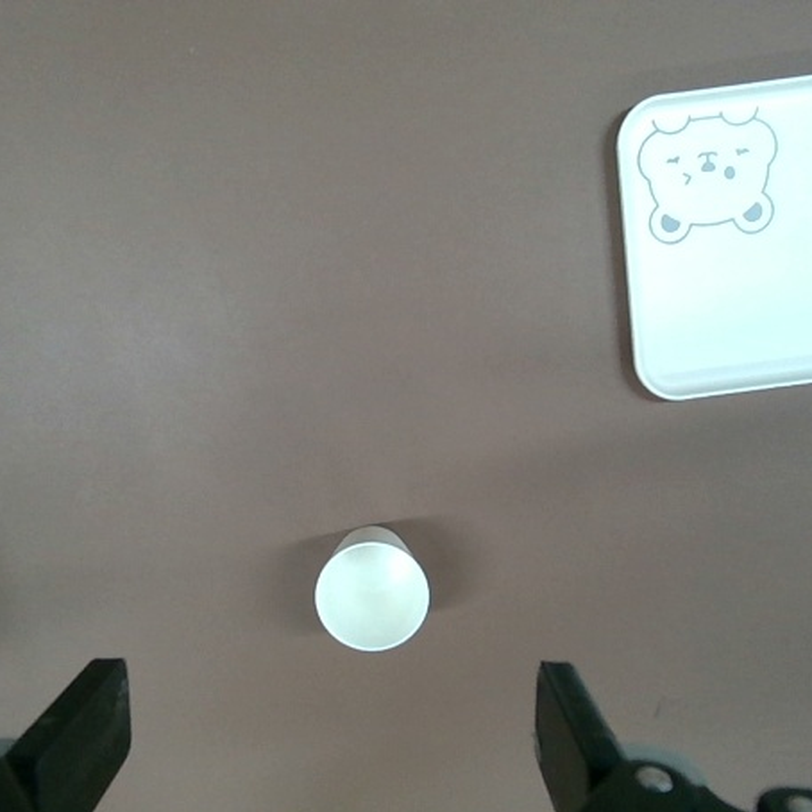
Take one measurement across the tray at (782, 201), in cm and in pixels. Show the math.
Actual span ≈ 22.1 cm
Edges: (772, 83), (810, 381)
Span in pixels = √((810 − 772)² + (381 − 83)²) = 300 px
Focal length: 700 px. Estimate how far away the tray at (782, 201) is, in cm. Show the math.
Distance from the camera = focal length × actual span / span in pixels = 700 × 22.1 / 300 = 51.6 cm
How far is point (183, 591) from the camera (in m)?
0.557
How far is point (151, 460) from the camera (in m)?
0.542
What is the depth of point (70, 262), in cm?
52.1
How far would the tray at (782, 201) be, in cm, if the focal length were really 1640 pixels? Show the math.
Distance from the camera = focal length × actual span / span in pixels = 1640 × 22.1 / 300 = 120.8 cm
